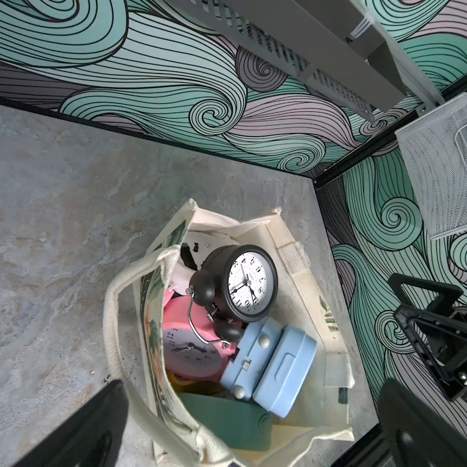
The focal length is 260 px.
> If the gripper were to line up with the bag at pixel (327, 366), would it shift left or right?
Going by the photo, right.
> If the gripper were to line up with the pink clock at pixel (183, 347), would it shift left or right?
Going by the photo, left.
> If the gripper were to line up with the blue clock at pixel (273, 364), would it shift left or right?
Going by the photo, right.
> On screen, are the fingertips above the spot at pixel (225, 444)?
Yes.
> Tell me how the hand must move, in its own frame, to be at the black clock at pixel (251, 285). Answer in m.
Go 0.003 m left, 0.093 m down and 0.183 m forward.
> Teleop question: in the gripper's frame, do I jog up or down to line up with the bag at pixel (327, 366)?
In the end effector's frame, pointing straight at the bag at pixel (327, 366) requires the gripper to move down.
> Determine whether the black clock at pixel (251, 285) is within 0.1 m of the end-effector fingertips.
No
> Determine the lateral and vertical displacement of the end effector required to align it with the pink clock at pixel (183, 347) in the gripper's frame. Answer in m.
Aligning the claw with the pink clock at pixel (183, 347) in gripper coordinates takes 0.085 m left and 0.169 m down.
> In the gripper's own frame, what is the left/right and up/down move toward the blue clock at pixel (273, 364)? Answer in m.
The alignment correction needed for the blue clock at pixel (273, 364) in gripper coordinates is 0.022 m right and 0.156 m down.
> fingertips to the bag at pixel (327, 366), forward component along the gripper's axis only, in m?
Approximately 0.177 m.
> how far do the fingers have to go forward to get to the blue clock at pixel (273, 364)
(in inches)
I'd say 5.3 in.
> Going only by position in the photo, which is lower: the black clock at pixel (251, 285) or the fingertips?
In the photo, the fingertips appear lower than the black clock at pixel (251, 285).
